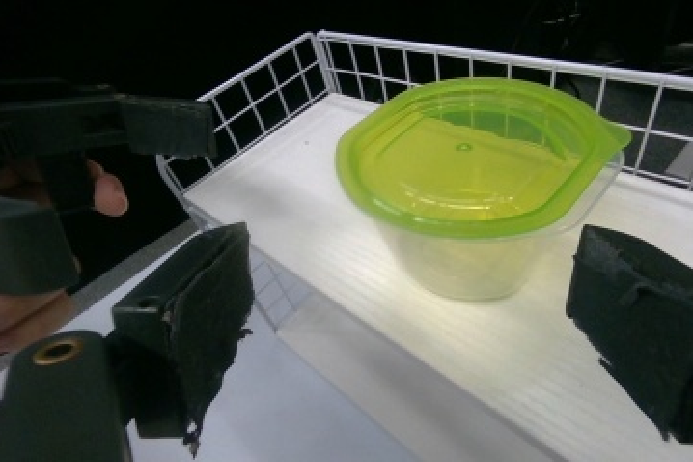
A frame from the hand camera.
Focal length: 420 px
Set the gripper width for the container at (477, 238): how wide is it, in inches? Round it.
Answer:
4 in
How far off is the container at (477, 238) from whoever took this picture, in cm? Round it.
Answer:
13 cm
